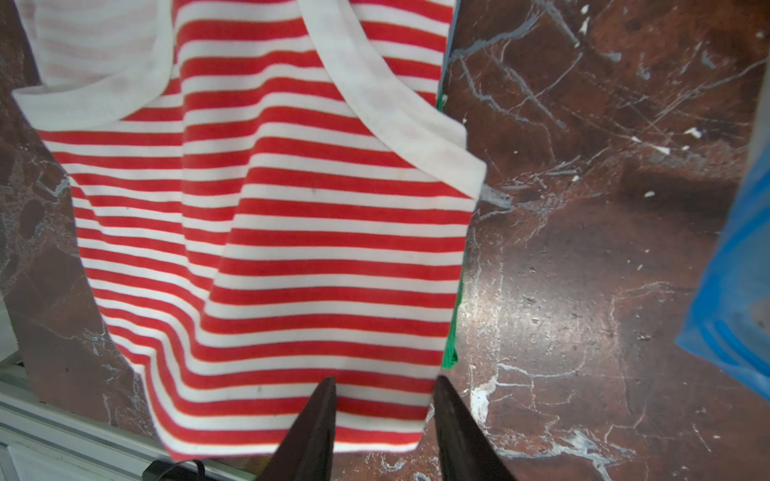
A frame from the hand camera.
In this wrist-cam shot, is the striped garment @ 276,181 on the left or the right side of the fingers? Reply in plain English.
Looks like left.
How far forward along the tool axis does the striped garment sit relative to the gripper's fingertips? Reply in plain English.
Estimated 3.1 cm.
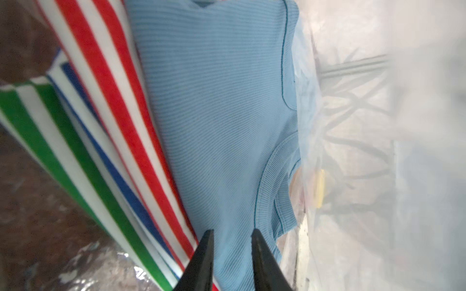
In this wrist-cam shot, is the striped cloth @ 41,125 on the left or the right side of the fingers? Reply in plain English.
Looks like left.
How far forward along the tool axis does the blue garment @ 216,50 sit relative to the gripper's fingertips? Reply in plain English.
Estimated 4.5 cm.
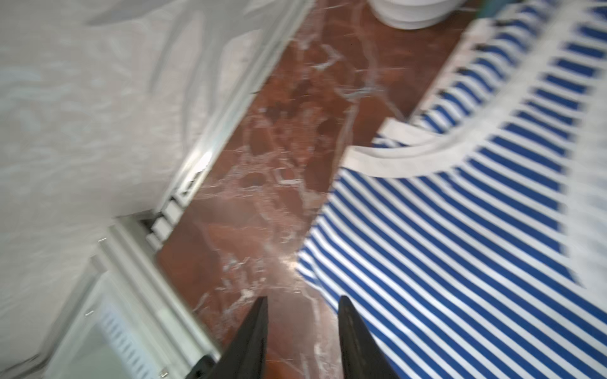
In this wrist-cam shot, is the white pot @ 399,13 on the left or the right side of the fingers? Reply in plain English.
Looks like right.
How far forward along the tool axis does the white pot sit relative to the gripper's fingertips? Reply in plain English.
Estimated 16.5 cm.
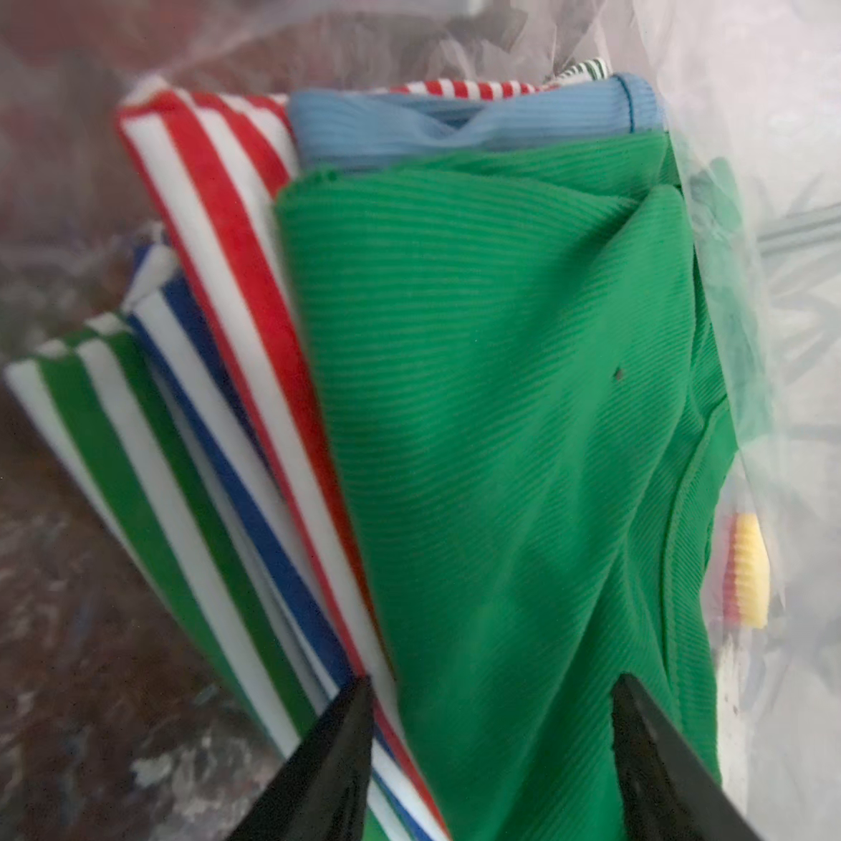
In this wrist-cam shot, is the striped garment @ 208,145 on the left or the right side of the fingers? Reply in plain English.
Looks like left.
How far forward along the tool axis does the green cloth @ 509,329 sit relative to the gripper's fingertips? Reply in plain English.
Estimated 3.0 cm.
